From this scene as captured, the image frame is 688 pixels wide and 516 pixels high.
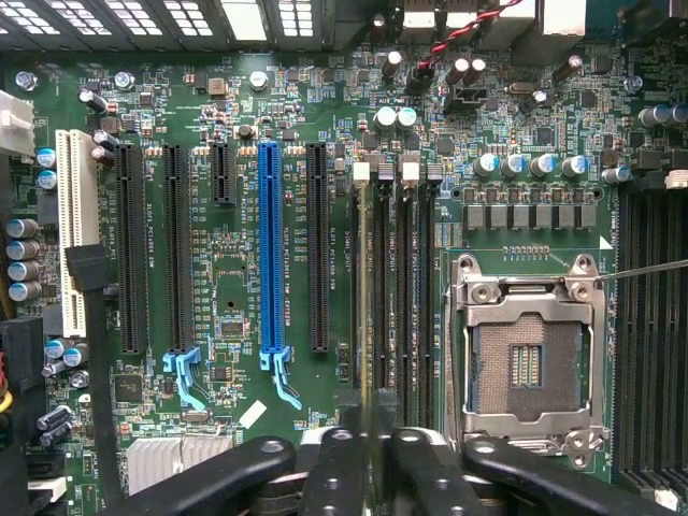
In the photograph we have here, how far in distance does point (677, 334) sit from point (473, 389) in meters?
0.101

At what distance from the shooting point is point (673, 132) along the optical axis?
0.196 metres

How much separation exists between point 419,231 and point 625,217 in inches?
3.81

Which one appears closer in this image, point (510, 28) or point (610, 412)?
point (510, 28)

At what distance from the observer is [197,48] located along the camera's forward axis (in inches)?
7.23

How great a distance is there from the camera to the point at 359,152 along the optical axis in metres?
0.189

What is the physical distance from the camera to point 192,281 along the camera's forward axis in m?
0.190

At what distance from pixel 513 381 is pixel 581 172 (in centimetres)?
9.9

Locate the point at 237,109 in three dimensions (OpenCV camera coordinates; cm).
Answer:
(-4.7, -6.8, 18.7)

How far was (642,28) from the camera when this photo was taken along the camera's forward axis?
18.3 cm

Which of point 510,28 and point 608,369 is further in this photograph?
point 608,369

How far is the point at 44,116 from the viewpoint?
7.22 inches

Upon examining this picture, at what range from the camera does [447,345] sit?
194mm

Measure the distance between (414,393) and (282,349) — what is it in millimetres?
64

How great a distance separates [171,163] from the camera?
179 mm

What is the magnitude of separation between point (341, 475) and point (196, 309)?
0.410ft

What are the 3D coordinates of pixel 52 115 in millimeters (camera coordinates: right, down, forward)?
(-127, -65, 184)

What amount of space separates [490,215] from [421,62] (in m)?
0.071

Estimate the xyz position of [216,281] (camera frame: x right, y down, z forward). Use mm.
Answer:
(-57, 8, 190)

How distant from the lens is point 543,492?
0.279 feet
